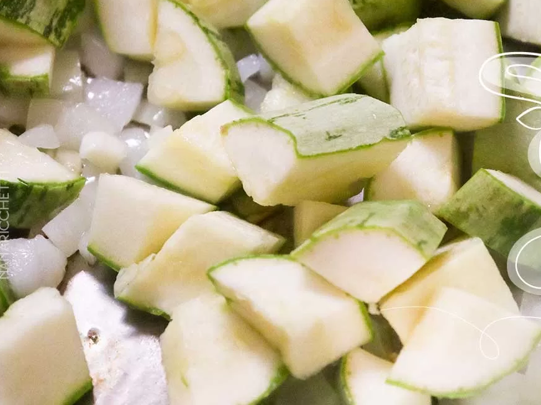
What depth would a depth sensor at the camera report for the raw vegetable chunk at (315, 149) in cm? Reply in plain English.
The distance between the lens and the raw vegetable chunk at (315, 149) is 16.0 centimeters.
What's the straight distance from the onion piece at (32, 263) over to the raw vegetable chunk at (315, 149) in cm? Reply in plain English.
The onion piece at (32, 263) and the raw vegetable chunk at (315, 149) sit about 6.6 centimeters from each other.
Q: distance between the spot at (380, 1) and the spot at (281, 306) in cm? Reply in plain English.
Going straight from the spot at (380, 1) to the spot at (281, 306) covers 7.2 centimeters.
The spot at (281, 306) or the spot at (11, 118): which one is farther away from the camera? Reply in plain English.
From the camera's viewpoint, the farther of the spot at (281, 306) and the spot at (11, 118) is the spot at (11, 118).
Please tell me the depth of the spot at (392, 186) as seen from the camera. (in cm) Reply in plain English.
In this image, the depth of the spot at (392, 186) is roughly 18.1 centimeters.
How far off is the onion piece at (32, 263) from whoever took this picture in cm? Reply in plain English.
The distance between the camera and the onion piece at (32, 263) comes out to 18.3 centimeters.
